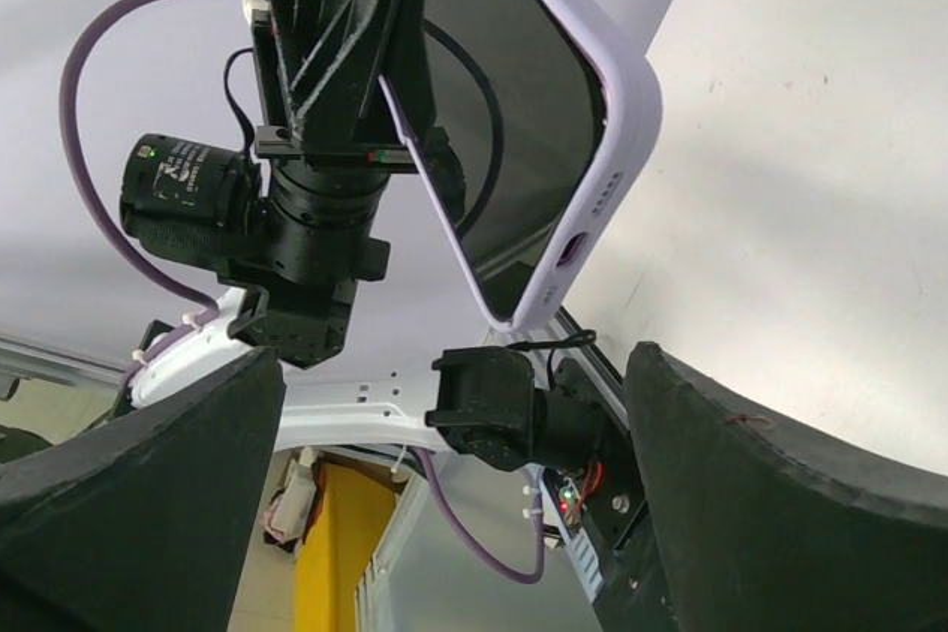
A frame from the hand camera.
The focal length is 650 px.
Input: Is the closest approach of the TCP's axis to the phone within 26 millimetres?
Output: No.
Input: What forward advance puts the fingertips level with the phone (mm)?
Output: 30
